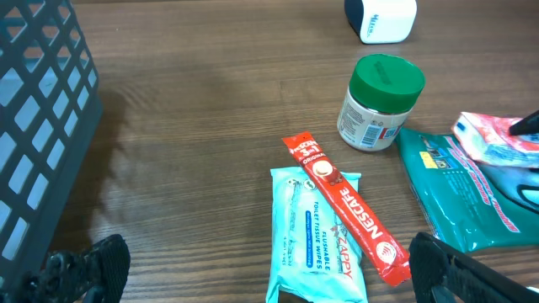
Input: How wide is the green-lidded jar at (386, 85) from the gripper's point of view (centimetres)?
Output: Approx. 6.2 cm.
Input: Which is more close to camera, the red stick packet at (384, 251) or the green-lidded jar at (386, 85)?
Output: The red stick packet.
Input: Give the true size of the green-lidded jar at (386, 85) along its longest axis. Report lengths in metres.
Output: Approx. 0.100 m.
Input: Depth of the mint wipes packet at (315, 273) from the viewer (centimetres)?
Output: Approx. 18.9 cm.
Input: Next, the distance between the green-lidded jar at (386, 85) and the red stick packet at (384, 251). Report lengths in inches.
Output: Approx. 5.6 in.
